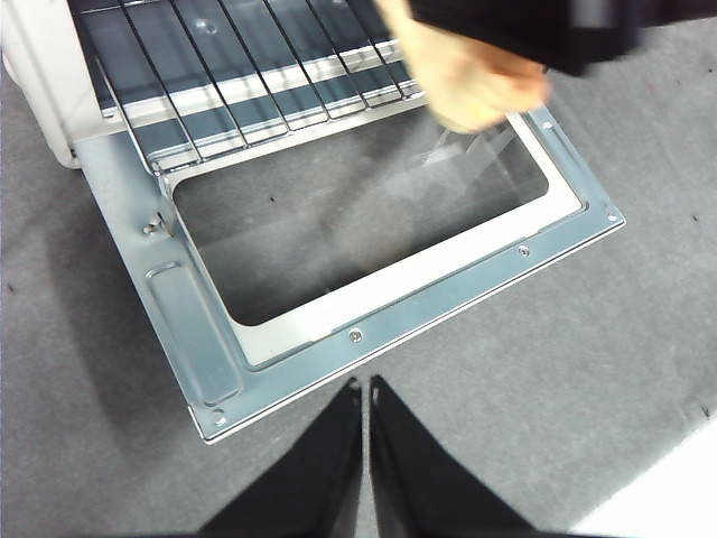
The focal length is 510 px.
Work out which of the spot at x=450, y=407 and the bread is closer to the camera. The bread
